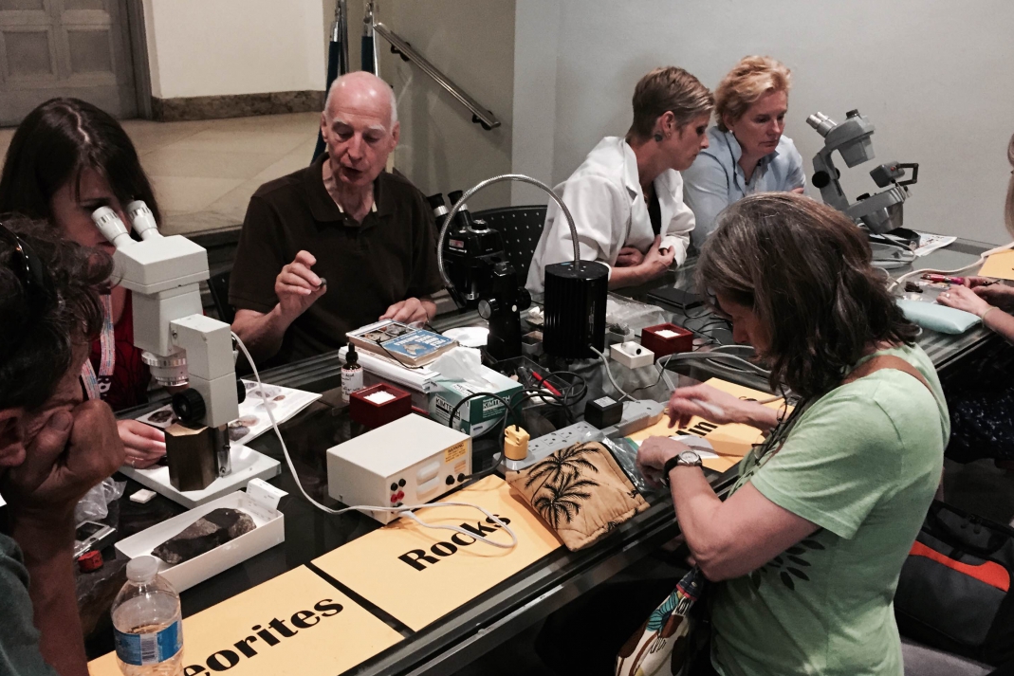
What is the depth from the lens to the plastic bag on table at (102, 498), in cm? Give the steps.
Opposite edges: (121, 481), (77, 527)
Real size parallel to the image plane ≈ 9.3 cm
Size in pixels = sqrt((121 - 77)^2 + (527 - 481)^2) = 64 px
Focal length ≈ 860 px
Distance = focal length * real size / size in pixels = 860 * 9.3 / 64 = 125.0 cm
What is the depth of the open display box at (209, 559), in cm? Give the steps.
Opposite edges: (130, 558), (278, 490)
Real size parallel to the image plane ≈ 22.6 cm
Size in pixels = sqrt((278 - 130)^2 + (558 - 490)^2) = 163 px
Distance = focal length * real size / size in pixels = 860 * 22.6 / 163 = 119.2 cm
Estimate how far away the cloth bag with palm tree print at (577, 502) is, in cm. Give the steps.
Opposite edges: (537, 513), (617, 462)
Real size parallel to the image plane ≈ 14.5 cm
Size in pixels = sqrt((617 - 537)^2 + (513 - 462)^2) = 95 px
Distance = focal length * real size / size in pixels = 860 * 14.5 / 95 = 131.3 cm
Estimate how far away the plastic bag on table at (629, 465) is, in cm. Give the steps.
Opposite edges: (608, 437), (649, 492)
Real size parallel to the image plane ≈ 11.4 cm
Size in pixels = sqrt((649 - 608)^2 + (492 - 437)^2) = 69 px
Distance = focal length * real size / size in pixels = 860 * 11.4 / 69 = 142.1 cm
